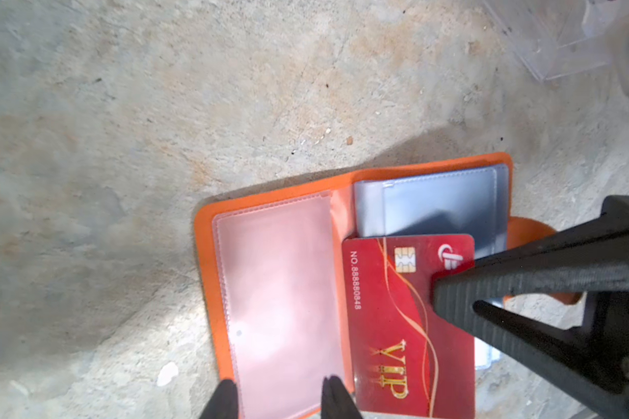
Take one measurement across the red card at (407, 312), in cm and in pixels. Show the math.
Physical size: about 8.2 cm
Opposite edges: (407, 236), (409, 414)
Size in the image = sqrt((409 - 407)^2 + (414 - 236)^2) = 178 px
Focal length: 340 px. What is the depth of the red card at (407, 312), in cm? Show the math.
Distance = focal length * physical size / size in the image = 340 * 8.2 / 178 = 15.7 cm
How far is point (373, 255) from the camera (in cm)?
15.3
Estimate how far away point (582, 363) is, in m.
0.13
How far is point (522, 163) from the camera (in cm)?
20.9
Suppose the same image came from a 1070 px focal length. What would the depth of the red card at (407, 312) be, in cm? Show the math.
Distance = focal length * physical size / size in the image = 1070 * 8.2 / 178 = 49.3 cm
